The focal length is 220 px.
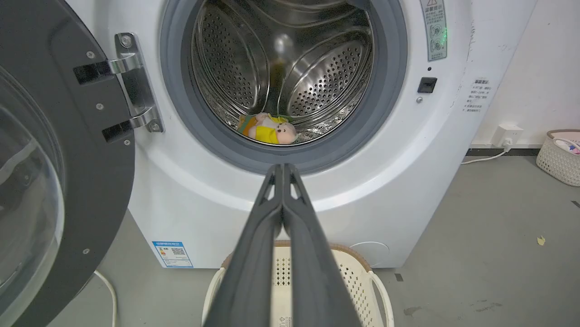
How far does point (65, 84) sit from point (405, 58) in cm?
42.7

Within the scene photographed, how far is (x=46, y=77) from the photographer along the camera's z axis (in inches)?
8.83

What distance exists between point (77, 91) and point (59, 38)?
0.06 meters

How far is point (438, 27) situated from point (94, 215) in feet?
1.75

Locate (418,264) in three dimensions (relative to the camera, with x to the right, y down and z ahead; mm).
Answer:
(363, 260, 624)

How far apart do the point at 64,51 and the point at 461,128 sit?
0.54m

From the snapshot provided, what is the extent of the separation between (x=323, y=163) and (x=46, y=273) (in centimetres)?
38.0

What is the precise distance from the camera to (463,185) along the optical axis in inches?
34.48

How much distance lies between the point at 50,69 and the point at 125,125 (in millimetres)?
102

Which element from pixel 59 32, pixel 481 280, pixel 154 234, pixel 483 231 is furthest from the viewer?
pixel 483 231

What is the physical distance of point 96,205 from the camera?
0.994 feet

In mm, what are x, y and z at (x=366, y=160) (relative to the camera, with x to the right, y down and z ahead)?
(139, -23, 405)

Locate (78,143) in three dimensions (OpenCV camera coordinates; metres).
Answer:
(-0.262, -0.036, 0.266)

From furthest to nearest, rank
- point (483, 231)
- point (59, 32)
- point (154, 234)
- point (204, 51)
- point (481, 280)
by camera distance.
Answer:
point (483, 231) → point (481, 280) → point (154, 234) → point (204, 51) → point (59, 32)

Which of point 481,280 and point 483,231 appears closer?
point 481,280

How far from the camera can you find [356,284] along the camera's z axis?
48.4 cm

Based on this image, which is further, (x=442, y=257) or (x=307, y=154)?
(x=442, y=257)

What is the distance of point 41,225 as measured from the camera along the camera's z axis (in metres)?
0.22

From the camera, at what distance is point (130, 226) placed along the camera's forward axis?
70.8 cm

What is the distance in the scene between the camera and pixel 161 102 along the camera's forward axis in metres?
0.35

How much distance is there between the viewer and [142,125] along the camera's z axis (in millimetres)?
336

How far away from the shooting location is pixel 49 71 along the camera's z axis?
22.5 centimetres

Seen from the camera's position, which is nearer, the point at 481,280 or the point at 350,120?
the point at 350,120
